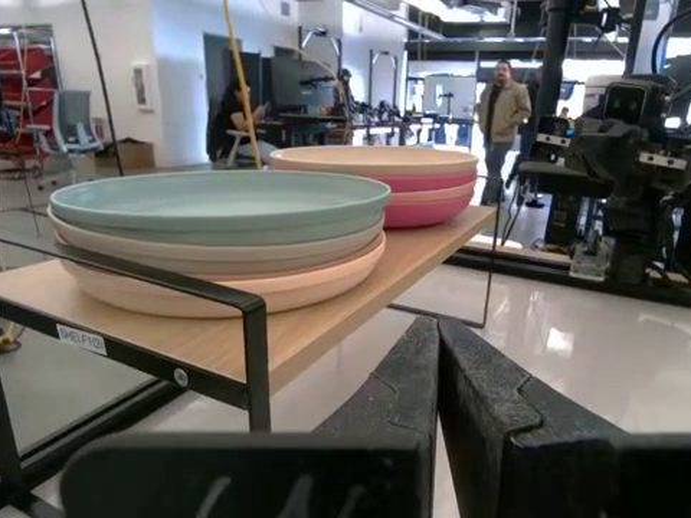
What's the camera's distance to pixel (262, 242) in centimeters?
Answer:
23.0 centimetres
Verify: pixel (314, 314) has smaller depth from the camera than pixel (428, 347). Write 1 for yes and 0 for no.
Answer:
0
Is pixel (605, 239) out past 40 centimetres from the camera? Write 1 for yes and 0 for no.
Answer:
1
Pixel (428, 232) or pixel (665, 158), which one's closer?
Answer:
Pixel (428, 232)
What's the spatial distance between pixel (605, 239) and pixel (428, 232) in centimeters?
Answer:
57.1 centimetres
What's the distance from my viewpoint to pixel (626, 169) in centimeters?
Answer:
49.2 centimetres
How far is pixel (314, 314) away from pixel (428, 347) in centimeters?
Answer:
15.0 centimetres
